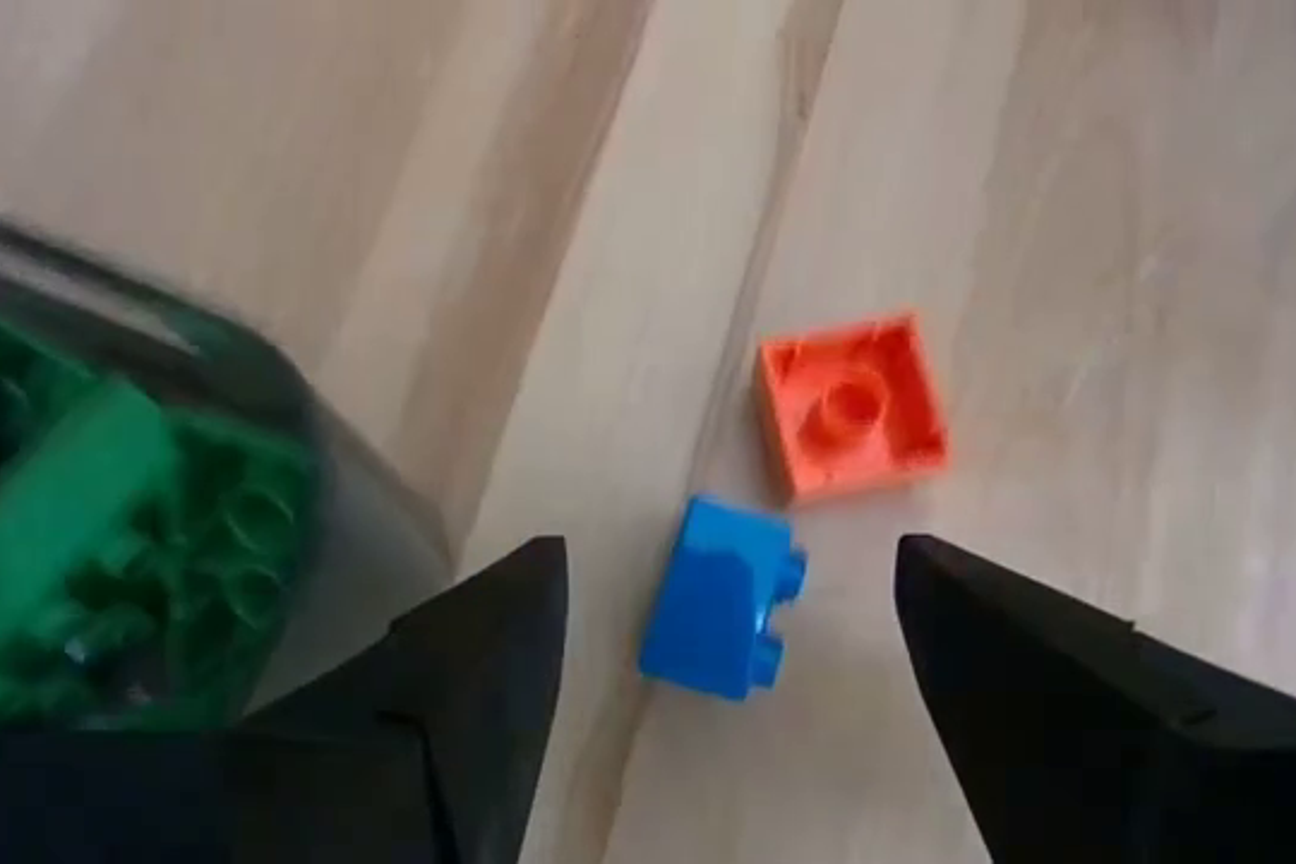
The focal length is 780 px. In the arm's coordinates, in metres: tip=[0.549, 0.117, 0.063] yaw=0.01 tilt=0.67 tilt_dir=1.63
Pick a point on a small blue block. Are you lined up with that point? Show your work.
Small blue block: at (711, 649)
Spot straight below the gripper: (725, 598)
Offset right in the image ≈ -0.003 m
Offset up in the image ≈ -0.009 m
Image right, in the arm's axes = (cos(yaw), sin(yaw)) = (cos(0.01), sin(0.01)) = (1.000, 0.010)
Image up, in the arm's axes = (-sin(yaw), cos(yaw)) = (-0.010, 1.000)
Move = offset right × image right + offset up × image up = -0.003 × (1.000, 0.010) + (-0.009) × (-0.010, 1.000) = (-0.003, -0.009) m
New position = tip + move = (0.549, 0.117) + (-0.003, -0.009) = (0.546, 0.108) m
Length of the move = √((-0.003)² + (-0.009)²) = 0.009 m
Lined up (within 0.02 m)? 0.009 < 0.02, so yes
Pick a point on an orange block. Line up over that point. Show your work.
Orange block: at (855, 428)
Spot straight below the gripper: (725, 598)
Offset right in the image ≈ 0.026 m
Offset up in the image ≈ 0.034 m
Image right, in the arm's axes = (cos(yaw), sin(yaw)) = (cos(0.01), sin(0.01)) = (1.000, 0.010)
Image up, in the arm's axes = (-sin(yaw), cos(yaw)) = (-0.010, 1.000)
Move = offset right × image right + offset up × image up = 0.026 × (1.000, 0.010) + 0.034 × (-0.010, 1.000) = (0.026, 0.034) m
New position = tip + move = (0.549, 0.117) + (0.026, 0.034) = (0.575, 0.151) m
Length of the move = √(0.026² + 0.034²) = 0.043 m
Lined up to begin with (within 0.02 m)? 0.043 ≥ 0.02, so no
